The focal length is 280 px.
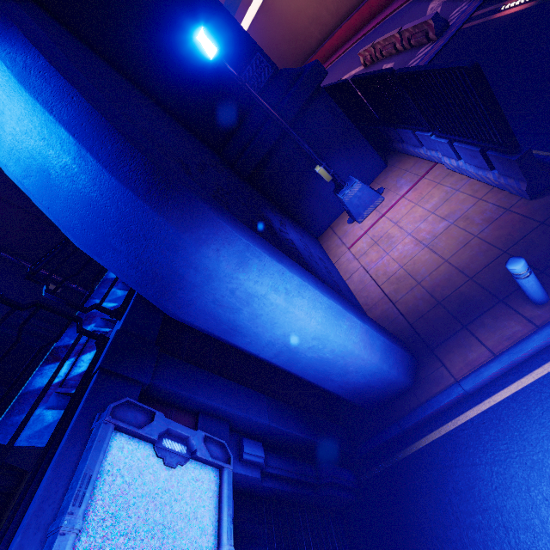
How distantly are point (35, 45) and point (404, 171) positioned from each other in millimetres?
8586

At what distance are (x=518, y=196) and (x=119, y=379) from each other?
7342mm

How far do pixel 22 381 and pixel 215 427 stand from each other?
7813 millimetres

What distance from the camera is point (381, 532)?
4.39 m

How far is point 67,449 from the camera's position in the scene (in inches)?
93.1

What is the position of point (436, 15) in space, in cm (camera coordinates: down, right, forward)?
(-1063, 659, 1124)

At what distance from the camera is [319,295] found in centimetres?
395

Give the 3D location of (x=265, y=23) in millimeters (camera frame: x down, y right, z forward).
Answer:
(-25380, -998, 27766)

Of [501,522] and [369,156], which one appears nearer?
[501,522]

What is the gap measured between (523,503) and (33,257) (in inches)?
459

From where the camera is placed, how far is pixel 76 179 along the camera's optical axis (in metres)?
3.04

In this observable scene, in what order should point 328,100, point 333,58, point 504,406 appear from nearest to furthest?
point 504,406 < point 328,100 < point 333,58

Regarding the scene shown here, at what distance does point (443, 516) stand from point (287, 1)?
116ft

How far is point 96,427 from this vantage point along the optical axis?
2.35 metres

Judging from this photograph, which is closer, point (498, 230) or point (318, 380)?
point (318, 380)

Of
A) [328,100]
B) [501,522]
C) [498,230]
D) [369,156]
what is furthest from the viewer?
[369,156]

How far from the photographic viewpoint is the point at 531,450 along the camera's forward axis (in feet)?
11.9

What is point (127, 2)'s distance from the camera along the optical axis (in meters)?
6.74

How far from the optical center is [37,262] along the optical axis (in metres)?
3.73

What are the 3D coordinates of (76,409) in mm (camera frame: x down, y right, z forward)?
(1357, -1999, 2775)

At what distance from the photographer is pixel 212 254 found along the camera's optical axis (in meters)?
3.15

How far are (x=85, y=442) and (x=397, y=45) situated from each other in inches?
761

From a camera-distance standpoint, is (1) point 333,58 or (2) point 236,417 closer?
(2) point 236,417
